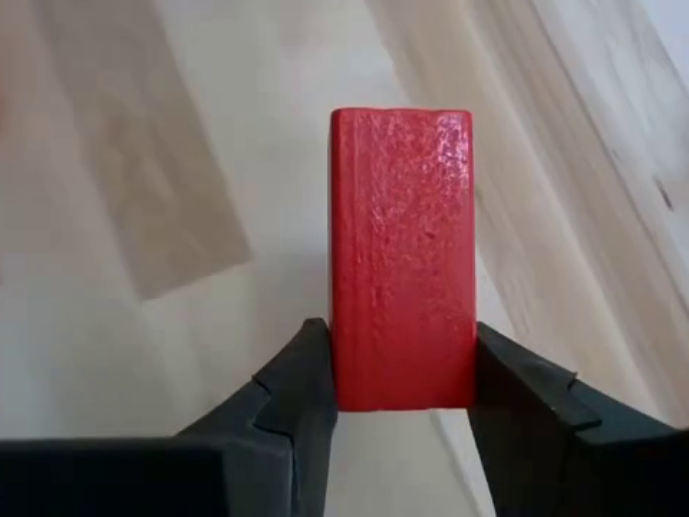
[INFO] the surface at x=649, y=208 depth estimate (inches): 7.9
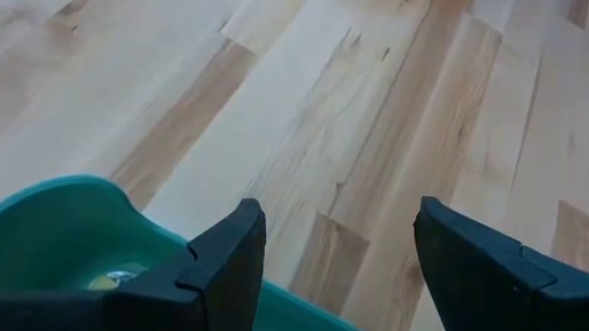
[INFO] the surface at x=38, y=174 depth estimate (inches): 8.5
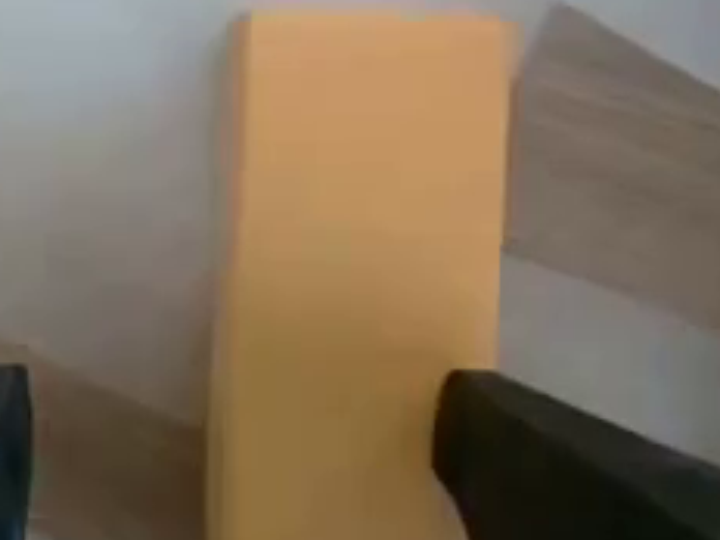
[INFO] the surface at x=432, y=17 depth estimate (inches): 4.1
